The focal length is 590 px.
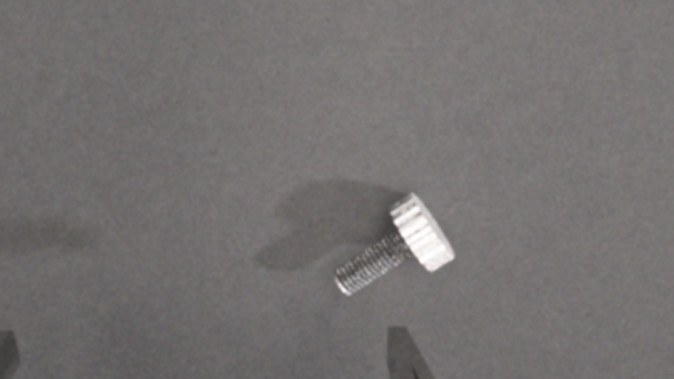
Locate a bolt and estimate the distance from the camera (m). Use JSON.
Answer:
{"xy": [396, 246], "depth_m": 0.147}

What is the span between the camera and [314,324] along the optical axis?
0.170 meters

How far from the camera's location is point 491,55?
0.462ft

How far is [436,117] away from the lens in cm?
14.7

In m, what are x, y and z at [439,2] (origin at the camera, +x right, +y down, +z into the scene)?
(0.024, -0.043, 0.135)

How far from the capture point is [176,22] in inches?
5.27

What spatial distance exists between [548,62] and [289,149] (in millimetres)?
66

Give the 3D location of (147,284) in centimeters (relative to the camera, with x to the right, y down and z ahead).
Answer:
(-5.3, 2.6, 16.2)

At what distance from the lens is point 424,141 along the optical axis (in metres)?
0.149

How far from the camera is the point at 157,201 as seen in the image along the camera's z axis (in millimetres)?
152

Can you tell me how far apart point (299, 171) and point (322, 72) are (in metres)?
0.026

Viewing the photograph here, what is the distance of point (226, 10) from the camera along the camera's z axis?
0.438 feet

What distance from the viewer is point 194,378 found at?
0.176 metres
